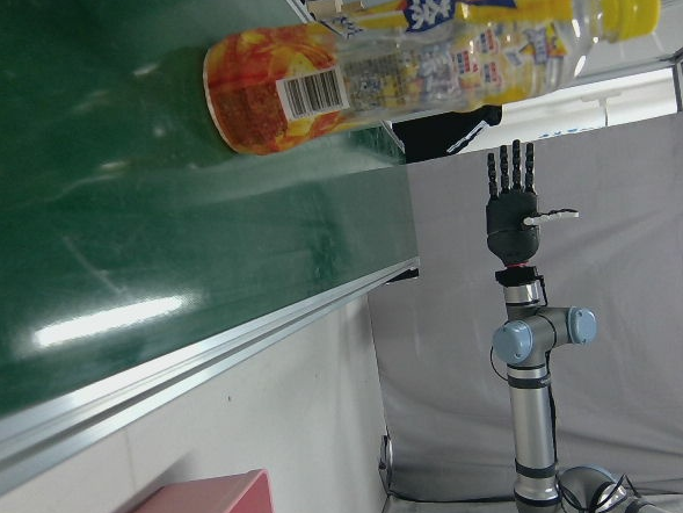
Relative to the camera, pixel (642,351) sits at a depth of 143 cm.
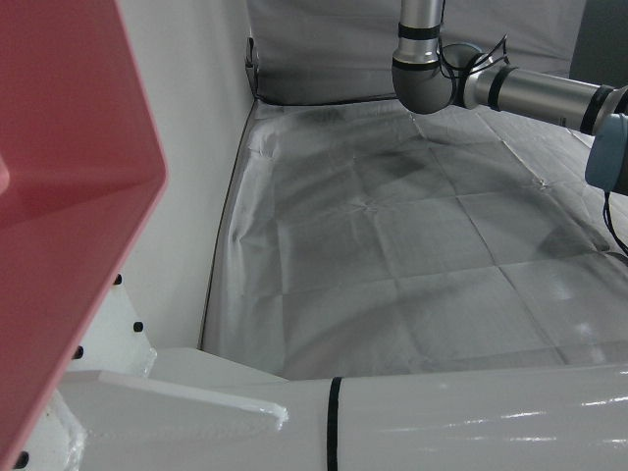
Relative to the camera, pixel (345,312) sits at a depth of 68 cm.
